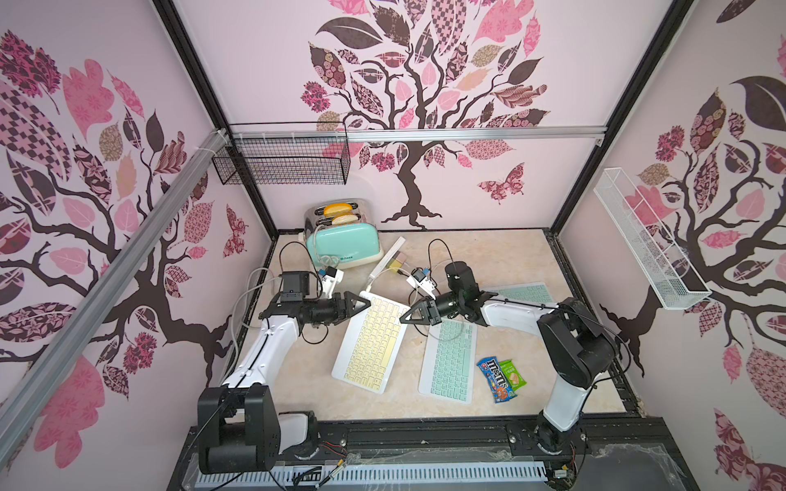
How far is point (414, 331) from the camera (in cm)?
95.2
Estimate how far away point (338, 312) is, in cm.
71.4
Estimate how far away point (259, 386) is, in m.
0.438
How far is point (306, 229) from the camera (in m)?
1.030
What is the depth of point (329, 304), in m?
0.734
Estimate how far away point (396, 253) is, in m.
1.119
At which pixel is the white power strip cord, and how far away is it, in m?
(248, 292), 1.058 m
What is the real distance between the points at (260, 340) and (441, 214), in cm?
89.2
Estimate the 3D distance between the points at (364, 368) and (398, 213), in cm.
64.3
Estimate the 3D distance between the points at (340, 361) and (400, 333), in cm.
17.9
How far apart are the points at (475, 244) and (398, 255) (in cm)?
32.5
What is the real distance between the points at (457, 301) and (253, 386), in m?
0.494
